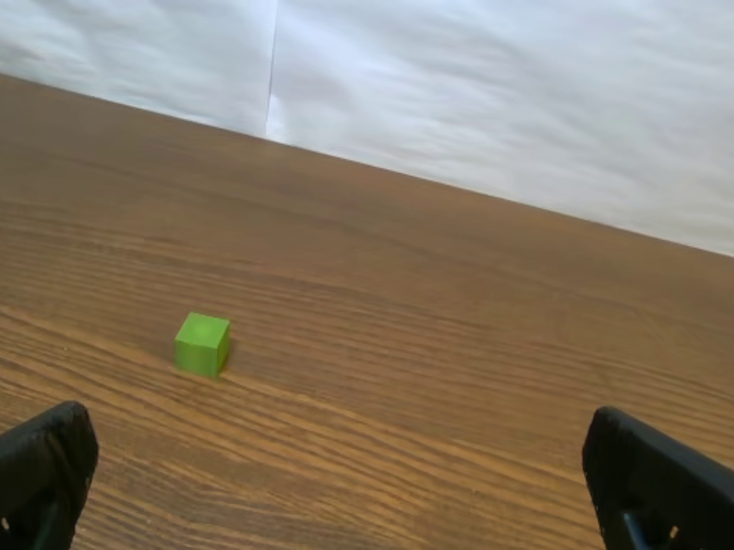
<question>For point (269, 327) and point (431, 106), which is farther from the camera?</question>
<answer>Looks like point (431, 106).</answer>
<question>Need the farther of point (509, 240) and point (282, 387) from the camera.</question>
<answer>Point (509, 240) is the more distant one.</answer>
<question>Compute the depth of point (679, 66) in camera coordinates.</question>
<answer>About 52.0 centimeters.</answer>
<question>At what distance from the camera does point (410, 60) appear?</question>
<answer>The depth is 56.1 centimeters.</answer>
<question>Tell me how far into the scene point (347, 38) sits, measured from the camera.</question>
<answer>It's 56.0 centimeters away.</answer>
